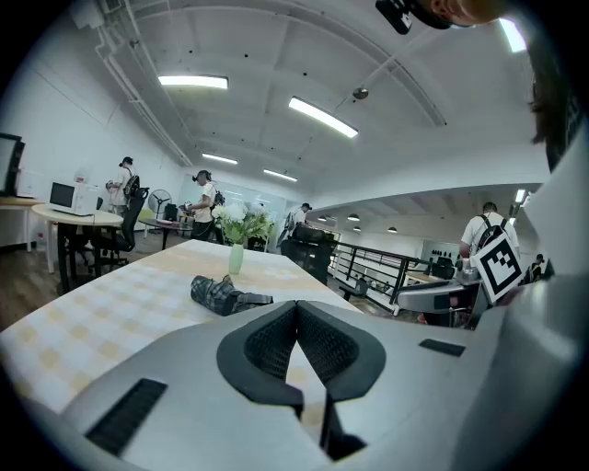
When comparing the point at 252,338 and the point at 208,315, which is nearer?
the point at 252,338

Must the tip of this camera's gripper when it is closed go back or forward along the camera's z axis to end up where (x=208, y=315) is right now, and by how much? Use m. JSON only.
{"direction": "forward", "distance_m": 0.144}

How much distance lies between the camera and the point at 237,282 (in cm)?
48.8

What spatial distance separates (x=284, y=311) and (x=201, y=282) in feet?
0.997

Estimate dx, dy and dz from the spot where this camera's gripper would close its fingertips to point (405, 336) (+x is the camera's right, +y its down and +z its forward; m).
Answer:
(0.052, 0.001, -0.058)

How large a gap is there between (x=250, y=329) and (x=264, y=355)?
0.79 inches

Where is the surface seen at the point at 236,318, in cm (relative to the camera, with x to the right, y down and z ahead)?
(-3.5, 5.2, 7.6)

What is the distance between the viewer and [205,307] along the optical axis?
27.6 cm

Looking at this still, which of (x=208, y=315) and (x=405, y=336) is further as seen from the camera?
(x=208, y=315)

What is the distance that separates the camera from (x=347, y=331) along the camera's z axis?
61 millimetres

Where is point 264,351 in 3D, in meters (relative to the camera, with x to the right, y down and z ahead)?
(-0.016, 0.067, 0.065)

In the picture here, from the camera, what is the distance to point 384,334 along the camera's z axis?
2.25 inches

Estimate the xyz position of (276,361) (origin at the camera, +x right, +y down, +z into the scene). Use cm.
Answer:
(-1.0, 8.3, 7.3)

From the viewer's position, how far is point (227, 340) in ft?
0.181

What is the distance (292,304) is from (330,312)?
0.096 ft

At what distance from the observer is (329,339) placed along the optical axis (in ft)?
0.221

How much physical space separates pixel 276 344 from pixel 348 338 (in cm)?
4.6

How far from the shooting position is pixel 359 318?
0.245ft

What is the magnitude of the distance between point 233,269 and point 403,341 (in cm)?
60.0

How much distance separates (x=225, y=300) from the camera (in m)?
0.268

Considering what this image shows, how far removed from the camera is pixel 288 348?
8.9 cm

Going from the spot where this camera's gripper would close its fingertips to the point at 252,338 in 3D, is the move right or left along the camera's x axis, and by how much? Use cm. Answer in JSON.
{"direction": "left", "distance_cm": 2.8}

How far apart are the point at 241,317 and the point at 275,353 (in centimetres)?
3.3
